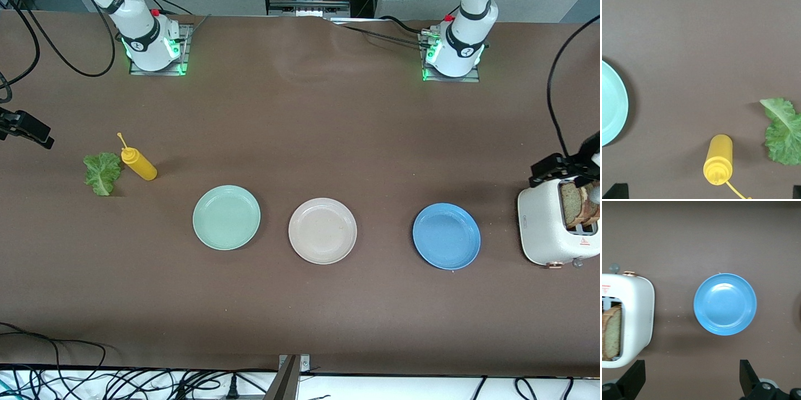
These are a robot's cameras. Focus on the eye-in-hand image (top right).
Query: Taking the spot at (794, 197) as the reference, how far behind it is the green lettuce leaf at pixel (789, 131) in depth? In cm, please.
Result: Depth difference is 40.9 cm.
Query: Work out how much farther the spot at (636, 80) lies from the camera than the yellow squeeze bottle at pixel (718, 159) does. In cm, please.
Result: Around 13.1 cm deeper.
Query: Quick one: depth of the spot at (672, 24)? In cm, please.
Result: Roughly 56.4 cm from the viewpoint.
